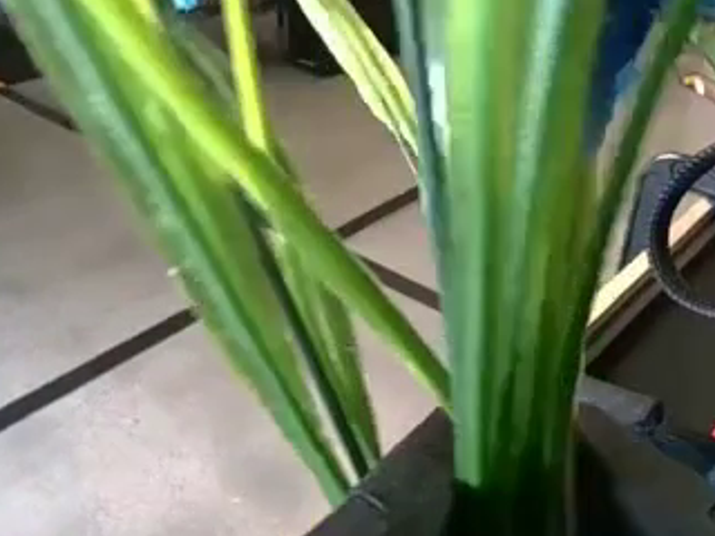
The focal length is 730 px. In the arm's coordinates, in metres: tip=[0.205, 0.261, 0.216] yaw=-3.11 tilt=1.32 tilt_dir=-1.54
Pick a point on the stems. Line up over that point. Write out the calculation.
Stems: at (508, 242)
Spot straight below the gripper: (525, 440)
Error right in the image: about -0.003 m
Error up in the image: about -0.011 m, after correcting for the viewing angle (in raw pixels, the point is above the landing spot)
Image right, in the arm's axes = (cos(yaw), sin(yaw)) = (cos(-3.11), sin(-3.11)) = (-1.000, -0.032)
Image up, in the arm's axes = (-sin(yaw), cos(yaw)) = (0.032, -1.000)
Move = error right * image right + error up * image up = -0.003 * (-1.000, -0.032) + (-0.011) * (0.032, -1.000) = (0.003, 0.011) m
Target = tip + move = (0.205, 0.261) + (0.003, 0.011) = (0.208, 0.272) m
Distance to move = sqrt(0.003^2 + 0.011^2) = 0.011 m
Lined up before the move (within 0.02 m)? 0.011 < 0.02, so yes
